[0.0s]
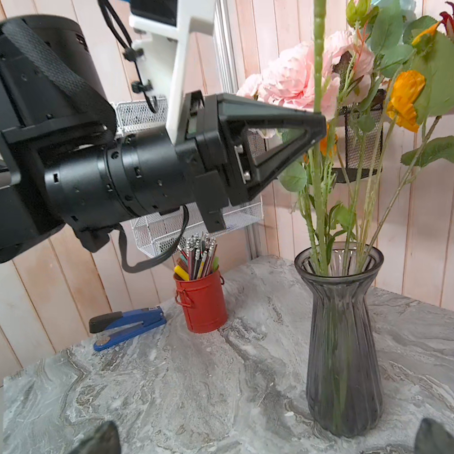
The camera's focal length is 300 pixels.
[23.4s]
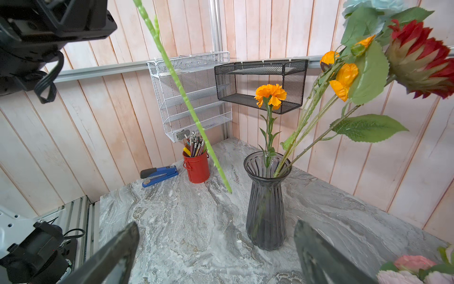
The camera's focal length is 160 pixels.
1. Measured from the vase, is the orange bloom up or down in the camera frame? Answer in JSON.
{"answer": "up"}
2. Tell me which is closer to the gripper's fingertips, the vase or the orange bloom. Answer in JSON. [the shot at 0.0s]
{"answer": "vase"}
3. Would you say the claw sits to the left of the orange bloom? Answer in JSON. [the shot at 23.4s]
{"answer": true}
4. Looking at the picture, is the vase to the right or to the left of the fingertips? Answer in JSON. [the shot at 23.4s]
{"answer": "right"}
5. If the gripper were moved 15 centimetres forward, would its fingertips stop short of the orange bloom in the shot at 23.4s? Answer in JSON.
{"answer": true}
